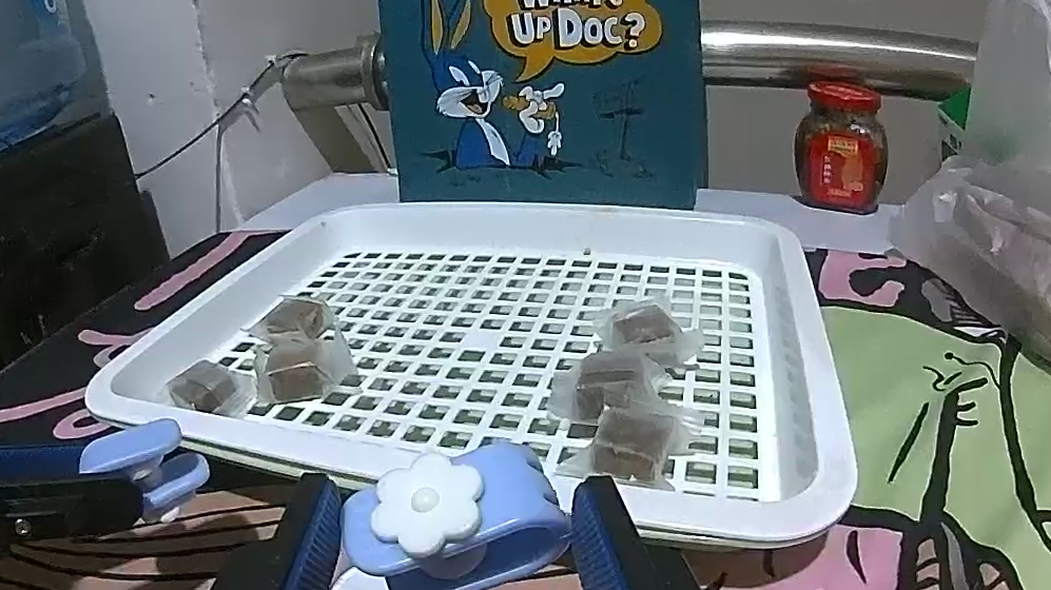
Operator: If the two were slid sideways, each keeping its distance from the camera, until they overlapped in the picture, which of the white flower located at (426, 503) or the red-lidded jar would be on top?
Robot: the white flower
Operator: If the white flower located at (426, 503) were knocked directly away from the red-lidded jar, would it slide toward the right or left edge of the picture?
Robot: left
Operator: Which would a lidar pulse from the camera bounce back from sooner: the white flower located at (426, 503) or the red-lidded jar?
Robot: the white flower
Operator: If a spotlight sweeping sideways lit the red-lidded jar first and then the flower-topped blue clip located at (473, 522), which way was it moving, right or left?
Robot: left
